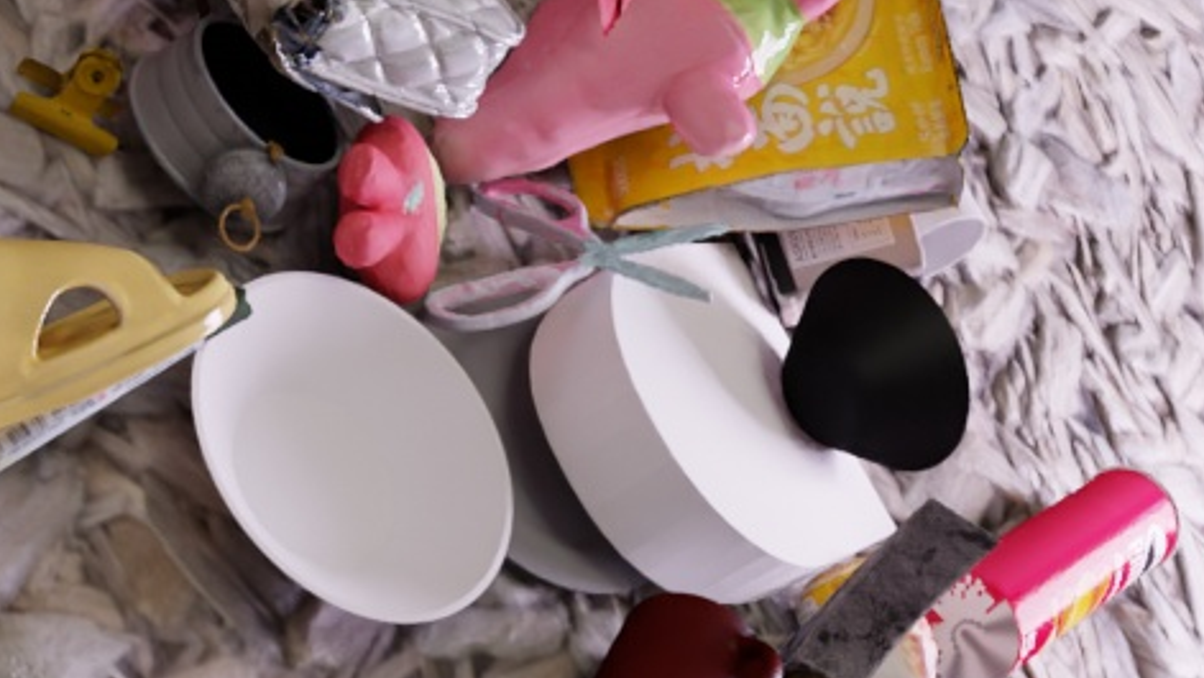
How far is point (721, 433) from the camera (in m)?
1.216
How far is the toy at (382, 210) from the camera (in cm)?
112.4
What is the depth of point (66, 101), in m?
1.041
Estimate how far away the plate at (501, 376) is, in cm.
118.2
